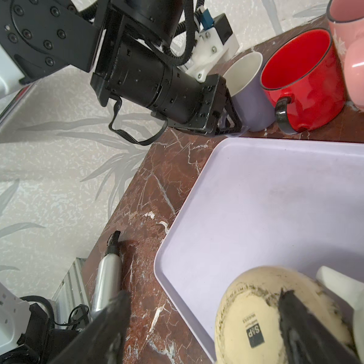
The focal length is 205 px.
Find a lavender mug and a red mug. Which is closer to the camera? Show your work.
Lavender mug: pixel (249, 94), depth ≈ 30.2 cm
Red mug: pixel (301, 79), depth ≈ 22.6 cm
Compare the depths: 22.6 < 30.2
Closer: red mug
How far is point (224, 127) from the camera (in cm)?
32.9
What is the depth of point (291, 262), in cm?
22.6
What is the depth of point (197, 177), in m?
0.424
